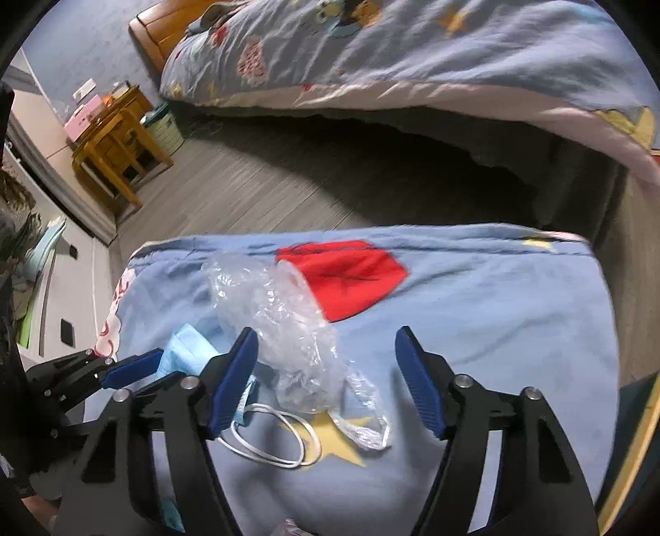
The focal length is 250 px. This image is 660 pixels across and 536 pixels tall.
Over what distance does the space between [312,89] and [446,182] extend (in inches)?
13.28

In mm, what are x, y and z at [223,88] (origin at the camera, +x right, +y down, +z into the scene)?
(-339, -598, 623)

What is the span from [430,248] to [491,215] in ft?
1.227

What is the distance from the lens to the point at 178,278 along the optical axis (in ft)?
0.686

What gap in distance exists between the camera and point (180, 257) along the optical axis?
0.215 m

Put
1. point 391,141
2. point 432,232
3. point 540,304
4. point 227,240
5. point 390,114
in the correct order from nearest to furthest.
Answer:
point 540,304 < point 432,232 < point 227,240 < point 390,114 < point 391,141

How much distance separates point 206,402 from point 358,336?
10.1cm

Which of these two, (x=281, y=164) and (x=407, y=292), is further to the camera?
(x=281, y=164)

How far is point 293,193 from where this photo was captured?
0.592 meters

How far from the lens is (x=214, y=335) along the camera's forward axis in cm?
17.5

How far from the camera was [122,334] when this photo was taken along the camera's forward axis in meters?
0.200

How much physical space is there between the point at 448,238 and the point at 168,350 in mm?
199

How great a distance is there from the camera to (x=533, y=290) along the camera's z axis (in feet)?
0.406

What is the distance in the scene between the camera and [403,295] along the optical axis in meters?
0.153

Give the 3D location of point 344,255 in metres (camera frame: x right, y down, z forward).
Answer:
(0.012, -0.010, 0.169)

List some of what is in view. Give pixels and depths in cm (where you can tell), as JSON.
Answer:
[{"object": "mask", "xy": [185, 354], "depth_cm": 13.1}, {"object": "bag", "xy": [288, 330]}]

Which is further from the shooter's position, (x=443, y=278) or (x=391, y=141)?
(x=391, y=141)

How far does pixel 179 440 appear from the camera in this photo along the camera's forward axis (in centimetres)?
4.7
